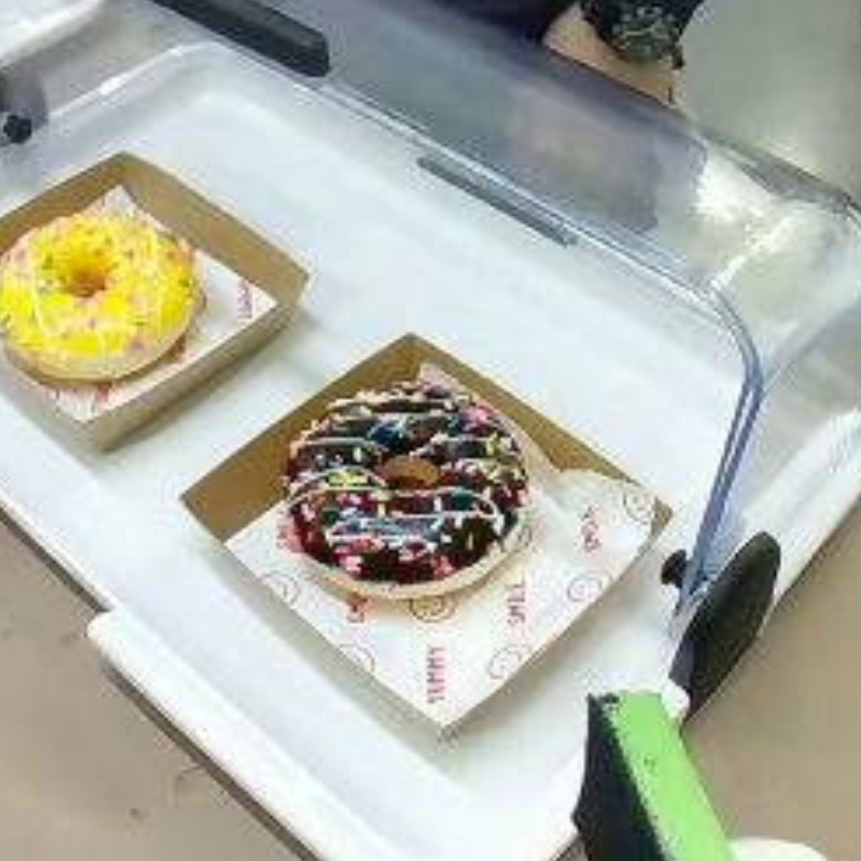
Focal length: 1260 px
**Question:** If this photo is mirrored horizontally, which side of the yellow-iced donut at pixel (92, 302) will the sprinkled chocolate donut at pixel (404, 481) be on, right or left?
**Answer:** left

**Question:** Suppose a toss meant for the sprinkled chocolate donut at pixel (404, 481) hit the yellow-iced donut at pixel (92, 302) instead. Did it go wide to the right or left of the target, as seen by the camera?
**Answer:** left

